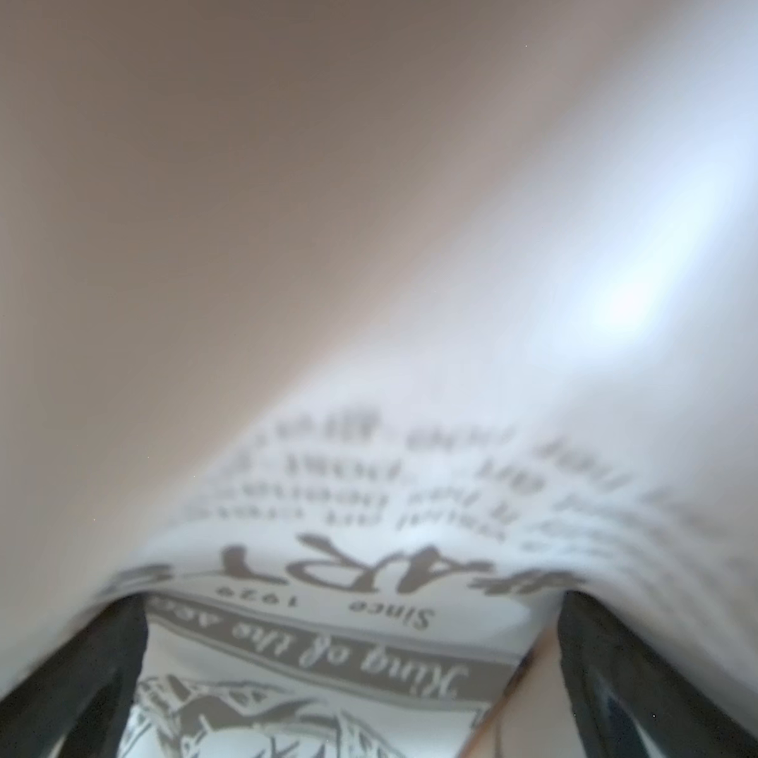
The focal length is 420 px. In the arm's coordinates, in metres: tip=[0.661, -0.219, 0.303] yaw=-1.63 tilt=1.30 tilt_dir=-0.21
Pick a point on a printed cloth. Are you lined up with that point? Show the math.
Printed cloth: at (355, 655)
Where the gripper would land if lowered vertically: (357, 611)
Gap right in the picture ≈ 0.006 m
Gap up in the picture ≈ -0.005 m
Picture right, in the arm's axes = (cos(yaw), sin(yaw)) = (cos(-1.63), sin(-1.63)) = (-0.059, -0.998)
Picture up, in the arm's axes = (-sin(yaw), cos(yaw)) = (0.998, -0.059)
Move = gap right × picture right + gap up × picture up = 0.006 × (-0.059, -0.998) + (-0.005) × (0.998, -0.059) = (-0.005, -0.006) m
Goal = tip + move = (0.661, -0.219) + (-0.005, -0.006) = (0.656, -0.225) m
Distance to move = √((-0.005)² + (-0.006)²) = 0.008 m
Lined up (within 0.02 m)? 0.008 < 0.02, so yes
